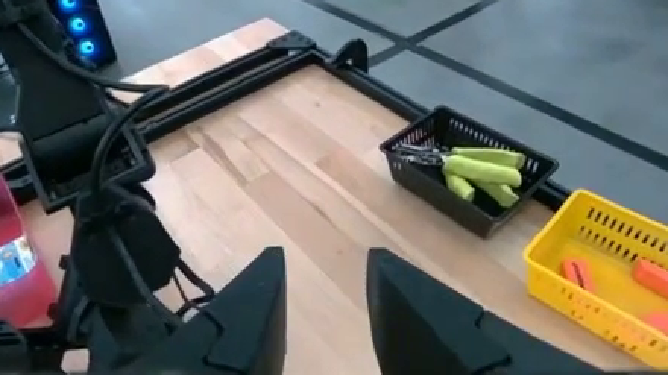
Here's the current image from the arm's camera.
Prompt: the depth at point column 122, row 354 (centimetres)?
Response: 28.9 cm.

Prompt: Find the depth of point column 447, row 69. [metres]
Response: 2.409 m.

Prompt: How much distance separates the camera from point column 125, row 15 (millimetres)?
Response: 2933 mm.

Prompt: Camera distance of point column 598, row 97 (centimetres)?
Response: 219.9 cm.

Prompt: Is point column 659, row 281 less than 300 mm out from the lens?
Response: No.

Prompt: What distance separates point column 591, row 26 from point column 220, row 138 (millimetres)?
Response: 2552 mm.

